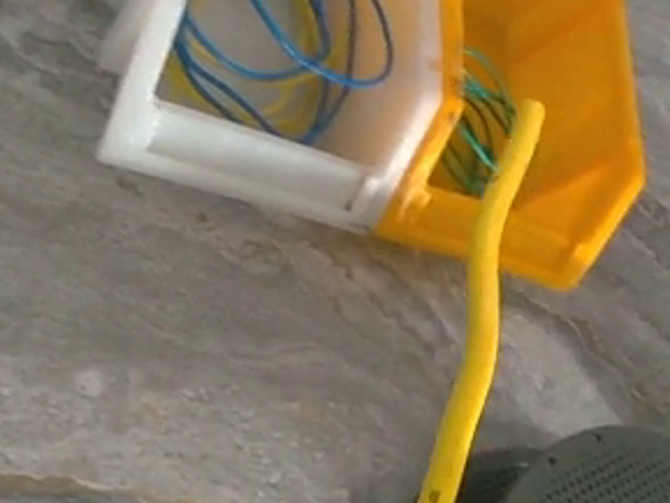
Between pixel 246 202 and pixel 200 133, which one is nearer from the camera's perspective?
pixel 200 133

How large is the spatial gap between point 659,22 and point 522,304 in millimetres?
281

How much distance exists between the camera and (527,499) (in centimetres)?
34.1

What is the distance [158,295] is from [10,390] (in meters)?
0.068

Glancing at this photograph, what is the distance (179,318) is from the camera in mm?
365

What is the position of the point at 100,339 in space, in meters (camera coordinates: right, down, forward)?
(-0.088, 0.033, 0.345)

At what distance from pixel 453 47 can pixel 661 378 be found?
244 millimetres

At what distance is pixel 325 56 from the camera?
0.427 meters

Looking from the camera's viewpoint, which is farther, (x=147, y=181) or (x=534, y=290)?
(x=534, y=290)

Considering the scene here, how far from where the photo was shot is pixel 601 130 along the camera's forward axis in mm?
449

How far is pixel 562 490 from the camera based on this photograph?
35.4 centimetres

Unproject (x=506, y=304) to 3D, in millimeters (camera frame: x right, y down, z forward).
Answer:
(88, 27, 463)

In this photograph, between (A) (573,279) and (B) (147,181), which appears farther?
(A) (573,279)

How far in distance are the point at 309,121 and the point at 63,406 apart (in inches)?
6.47

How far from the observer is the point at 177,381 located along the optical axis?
1.168ft

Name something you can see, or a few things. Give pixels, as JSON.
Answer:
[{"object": "yellow cable", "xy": [481, 297]}, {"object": "cables", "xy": [467, 369]}]

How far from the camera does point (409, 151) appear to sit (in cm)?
37.7

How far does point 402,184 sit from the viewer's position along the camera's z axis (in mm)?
384
